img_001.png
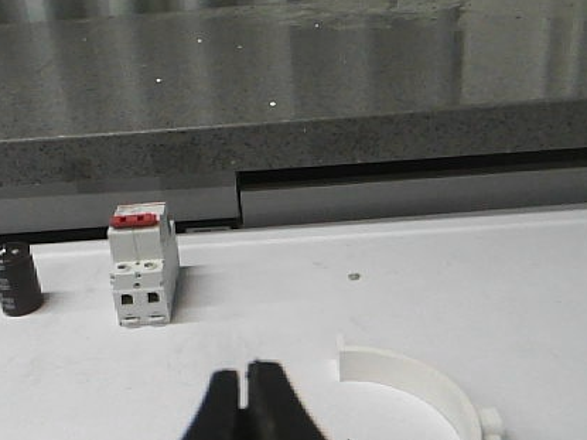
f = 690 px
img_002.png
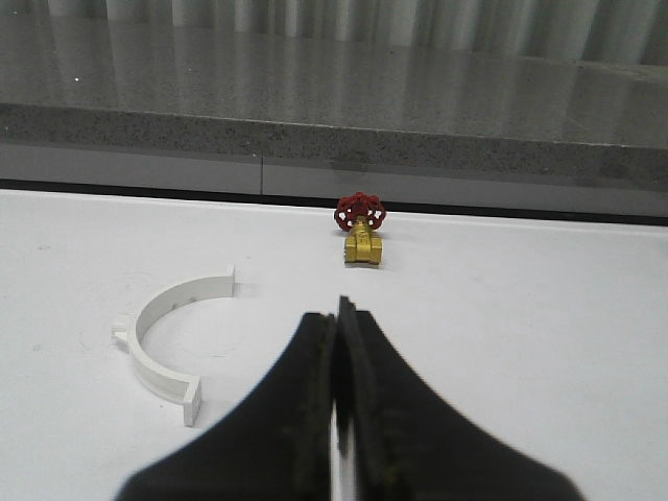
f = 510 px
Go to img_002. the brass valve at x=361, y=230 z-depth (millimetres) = 491
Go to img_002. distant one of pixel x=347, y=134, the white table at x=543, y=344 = pixel x=347, y=134
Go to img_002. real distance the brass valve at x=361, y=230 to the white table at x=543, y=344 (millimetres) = 187
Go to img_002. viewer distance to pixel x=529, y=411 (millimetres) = 334
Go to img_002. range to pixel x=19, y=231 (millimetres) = 489
